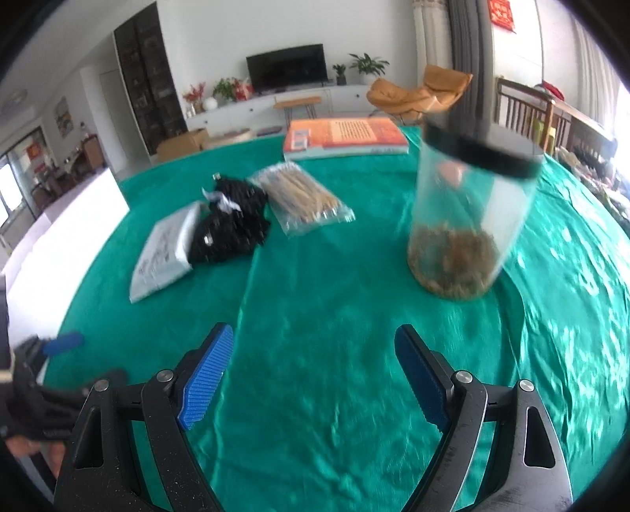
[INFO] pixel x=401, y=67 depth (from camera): 193 cm
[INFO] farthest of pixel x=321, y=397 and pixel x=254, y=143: pixel x=254, y=143
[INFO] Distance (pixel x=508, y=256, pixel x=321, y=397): 20 cm
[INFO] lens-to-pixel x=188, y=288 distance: 20 cm
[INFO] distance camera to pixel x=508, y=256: 17 cm
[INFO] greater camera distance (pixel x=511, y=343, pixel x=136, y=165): pixel x=136, y=165
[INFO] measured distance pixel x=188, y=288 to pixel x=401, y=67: 300 cm
